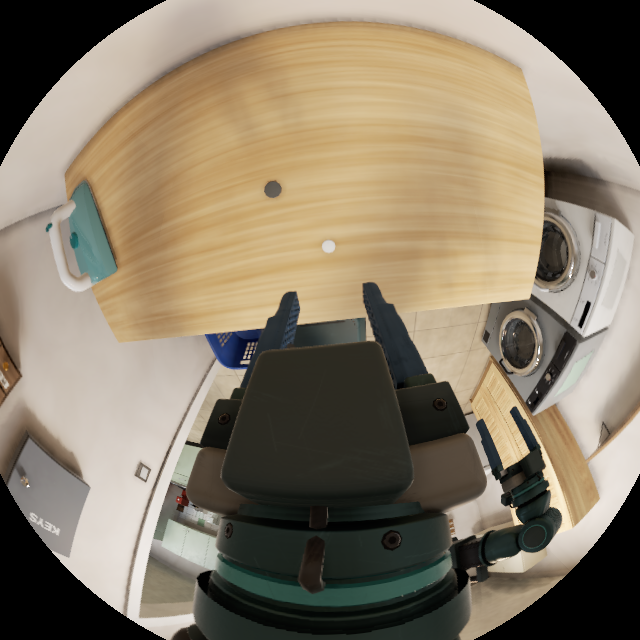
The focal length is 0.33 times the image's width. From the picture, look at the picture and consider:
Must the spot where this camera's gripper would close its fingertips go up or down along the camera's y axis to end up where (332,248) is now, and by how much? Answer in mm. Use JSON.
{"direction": "up", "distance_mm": 96}

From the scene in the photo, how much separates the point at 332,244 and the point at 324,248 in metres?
0.015

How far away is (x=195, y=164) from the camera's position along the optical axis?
25.1cm

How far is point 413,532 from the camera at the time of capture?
0.022 metres

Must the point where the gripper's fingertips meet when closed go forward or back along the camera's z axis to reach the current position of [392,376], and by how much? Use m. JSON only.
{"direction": "back", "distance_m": 0.085}

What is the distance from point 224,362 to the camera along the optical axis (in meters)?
1.348

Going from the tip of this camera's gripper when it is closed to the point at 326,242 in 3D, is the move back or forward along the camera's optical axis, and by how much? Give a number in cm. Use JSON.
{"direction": "forward", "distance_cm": 15.9}

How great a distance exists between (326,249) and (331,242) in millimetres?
14

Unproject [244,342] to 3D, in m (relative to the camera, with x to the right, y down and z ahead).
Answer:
(-0.565, 0.168, 1.526)

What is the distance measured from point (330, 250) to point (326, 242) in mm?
15

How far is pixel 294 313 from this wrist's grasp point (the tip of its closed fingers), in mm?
36

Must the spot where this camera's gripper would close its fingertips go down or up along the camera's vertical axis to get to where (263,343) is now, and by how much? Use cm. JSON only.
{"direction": "down", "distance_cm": 3.1}

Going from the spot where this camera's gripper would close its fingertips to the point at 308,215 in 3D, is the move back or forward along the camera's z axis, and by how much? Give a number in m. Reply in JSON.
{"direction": "forward", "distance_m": 0.139}

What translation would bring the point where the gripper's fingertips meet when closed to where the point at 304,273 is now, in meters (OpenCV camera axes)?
(-0.035, -0.061, 0.191)

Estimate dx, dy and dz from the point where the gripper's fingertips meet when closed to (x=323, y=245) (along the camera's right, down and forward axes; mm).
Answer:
(-3, -101, 162)

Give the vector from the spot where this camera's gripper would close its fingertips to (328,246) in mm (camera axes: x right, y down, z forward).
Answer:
(5, -99, 162)

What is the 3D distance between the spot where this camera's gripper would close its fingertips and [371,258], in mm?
207

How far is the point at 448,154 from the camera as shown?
231 millimetres

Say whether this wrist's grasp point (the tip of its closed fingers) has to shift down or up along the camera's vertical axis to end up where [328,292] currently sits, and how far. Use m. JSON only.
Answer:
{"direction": "up", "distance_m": 0.030}

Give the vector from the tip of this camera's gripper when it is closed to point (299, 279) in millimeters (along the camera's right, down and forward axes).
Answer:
(-44, -51, 198)
